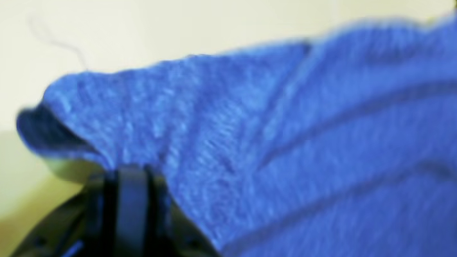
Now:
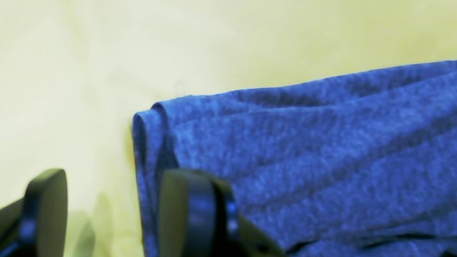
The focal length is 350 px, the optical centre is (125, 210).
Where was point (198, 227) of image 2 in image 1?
moved
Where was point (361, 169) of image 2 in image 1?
out of view
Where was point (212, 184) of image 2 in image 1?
on the gripper
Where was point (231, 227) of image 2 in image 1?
on the gripper
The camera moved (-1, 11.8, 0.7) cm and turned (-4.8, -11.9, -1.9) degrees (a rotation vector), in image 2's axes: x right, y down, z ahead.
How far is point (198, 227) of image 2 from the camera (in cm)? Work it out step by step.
Same point in image 1: it moved, so can't triangulate
Estimated depth ~ 8.4 cm
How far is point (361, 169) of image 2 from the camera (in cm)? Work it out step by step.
Same point in image 1: out of view, so can't triangulate
Estimated depth ~ 19.6 cm
